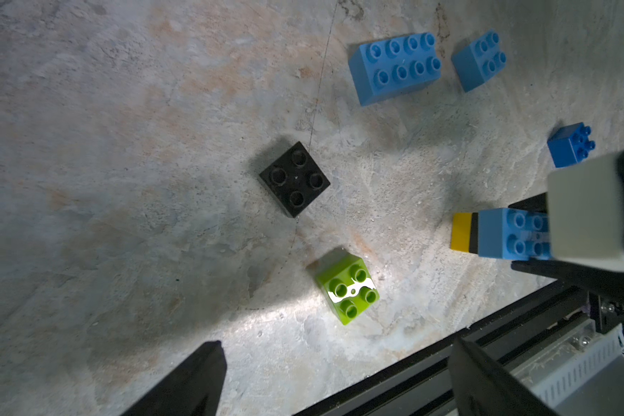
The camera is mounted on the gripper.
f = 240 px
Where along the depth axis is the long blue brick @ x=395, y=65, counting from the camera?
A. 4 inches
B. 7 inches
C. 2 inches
B
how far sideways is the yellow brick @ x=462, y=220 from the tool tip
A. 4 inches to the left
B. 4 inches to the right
B
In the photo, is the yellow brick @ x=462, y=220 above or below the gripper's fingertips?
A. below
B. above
B
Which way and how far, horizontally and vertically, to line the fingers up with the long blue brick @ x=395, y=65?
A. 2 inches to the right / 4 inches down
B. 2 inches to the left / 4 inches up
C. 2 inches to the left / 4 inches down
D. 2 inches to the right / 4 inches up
D
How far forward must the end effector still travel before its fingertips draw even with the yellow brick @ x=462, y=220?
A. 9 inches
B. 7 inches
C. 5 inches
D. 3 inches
C
